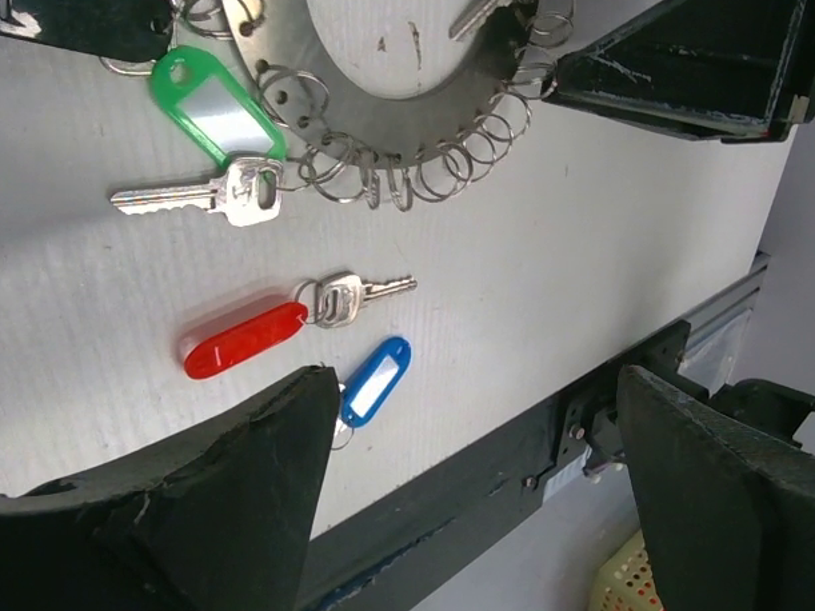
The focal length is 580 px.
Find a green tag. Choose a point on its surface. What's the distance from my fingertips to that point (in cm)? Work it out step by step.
Where the fingertips would meet: at (474, 377), depth ≈ 14.9 cm
Green tag: at (203, 99), depth ≈ 16.5 cm
Ahead = object depth - fingertip depth = 16.5 - 14.9 = 1.6 cm
Right of the fingertips ≈ -7.8 cm
Down from the fingertips ≈ -7.7 cm
Straight-line distance = √(ahead² + right² + down²) = √(1.6² + (-7.8)² + (-7.7)²) = 11.1 cm
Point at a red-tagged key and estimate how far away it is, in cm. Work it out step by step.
Pixel: (262, 332)
Opposite edges: (184, 370), (307, 309)
Size in pixels = √((307 - 184)² + (370 - 309)²) = 137 px
Real size ≈ 4.7 cm
Depth = focal length × real size / size in pixels = 580 × 4.7 / 137 = 19.9 cm
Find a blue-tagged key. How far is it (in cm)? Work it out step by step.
Pixel: (371, 383)
Opposite edges: (344, 422), (403, 339)
Size in pixels = √((403 - 344)² + (422 - 339)²) = 102 px
Real size ≈ 4.6 cm
Depth = focal length × real size / size in pixels = 580 × 4.6 / 102 = 26.2 cm
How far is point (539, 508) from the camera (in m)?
0.48
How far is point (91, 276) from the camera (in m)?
0.16
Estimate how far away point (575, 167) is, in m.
0.31
